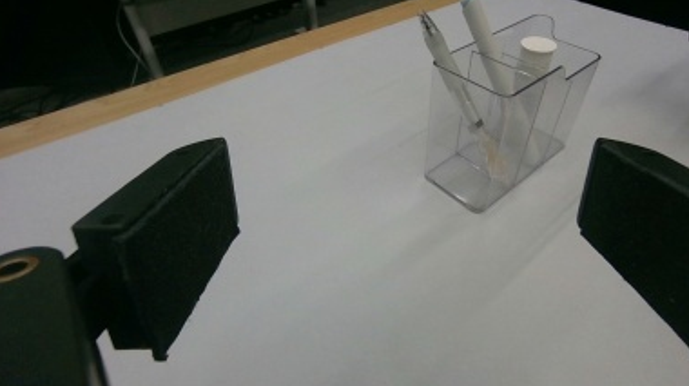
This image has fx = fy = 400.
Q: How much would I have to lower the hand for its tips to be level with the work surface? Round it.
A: The drop is 15 cm.
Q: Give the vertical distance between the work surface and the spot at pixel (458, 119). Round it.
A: It's 7 cm up.
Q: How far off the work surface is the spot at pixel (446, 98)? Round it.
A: Its height is 8 cm.
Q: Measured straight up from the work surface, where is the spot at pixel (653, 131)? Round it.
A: Its height is 0 cm.
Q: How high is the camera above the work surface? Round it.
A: The camera is at 23 cm.
